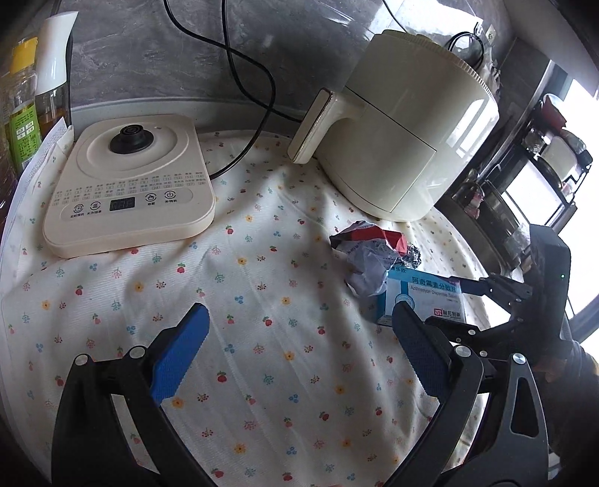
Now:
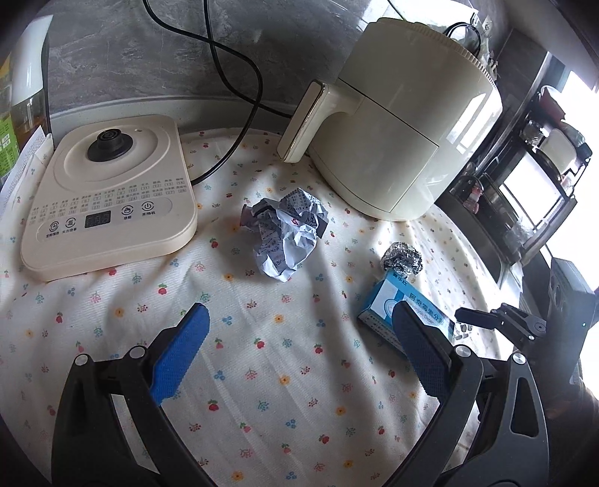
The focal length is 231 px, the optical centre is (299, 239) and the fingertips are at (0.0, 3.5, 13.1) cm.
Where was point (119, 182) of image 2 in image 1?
[142, 172]
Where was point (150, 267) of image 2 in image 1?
[170, 249]
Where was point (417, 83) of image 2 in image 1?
[418, 92]
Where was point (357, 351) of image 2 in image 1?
[357, 334]
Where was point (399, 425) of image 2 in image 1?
[396, 409]
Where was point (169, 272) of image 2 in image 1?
[187, 253]
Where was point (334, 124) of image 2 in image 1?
[341, 129]
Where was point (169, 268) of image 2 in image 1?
[188, 250]
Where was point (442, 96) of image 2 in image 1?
[441, 103]
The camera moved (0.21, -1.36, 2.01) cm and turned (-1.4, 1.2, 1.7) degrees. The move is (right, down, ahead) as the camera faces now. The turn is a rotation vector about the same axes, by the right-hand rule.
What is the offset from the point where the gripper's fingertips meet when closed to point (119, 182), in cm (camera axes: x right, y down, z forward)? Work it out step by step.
Same point in image 1: (142, 172)
Lens distortion: too large to triangulate
Depth ≈ 15.1 cm
Right of the camera ≈ -15.7 cm
Down from the camera ≈ -5.0 cm
Offset = (right, down, depth) − fingertips = (-15.7, -5.0, 15.1) − (0.0, 3.5, 13.1) = (-15.7, -8.5, 2.0) cm
Would closing now pinch that exact spot? no
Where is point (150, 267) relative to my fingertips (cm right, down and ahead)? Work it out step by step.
Same point in image 1: (170, 249)
Lens distortion: too large to triangulate
Depth ≈ 13.9 cm
Right of the camera ≈ -10.6 cm
Down from the camera ≈ 2.0 cm
Offset = (right, down, depth) − fingertips = (-10.6, 2.0, 13.9) − (0.0, 3.5, 13.1) = (-10.6, -1.5, 0.8) cm
Would closing now pinch that exact spot? no
